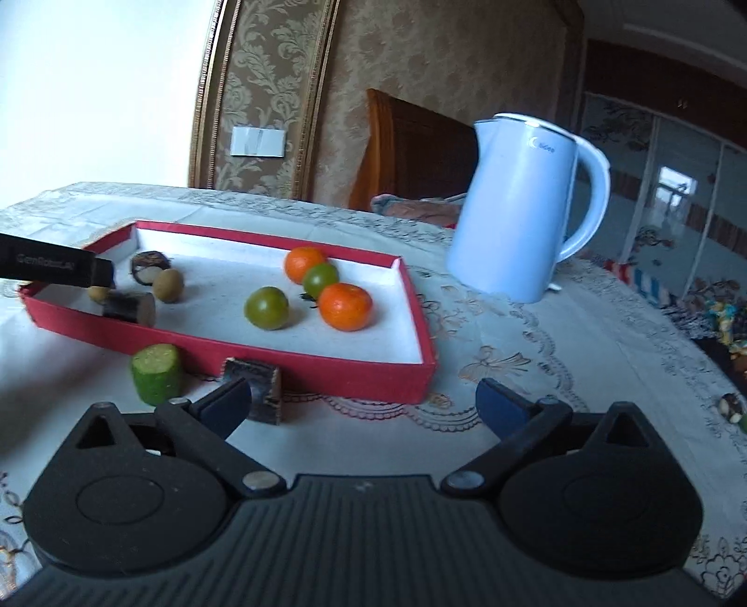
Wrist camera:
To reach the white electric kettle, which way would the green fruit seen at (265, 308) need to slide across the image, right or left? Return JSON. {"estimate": "right"}
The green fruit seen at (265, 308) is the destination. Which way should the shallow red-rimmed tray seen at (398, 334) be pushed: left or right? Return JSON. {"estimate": "left"}
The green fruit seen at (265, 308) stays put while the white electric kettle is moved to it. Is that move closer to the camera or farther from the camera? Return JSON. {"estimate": "closer"}
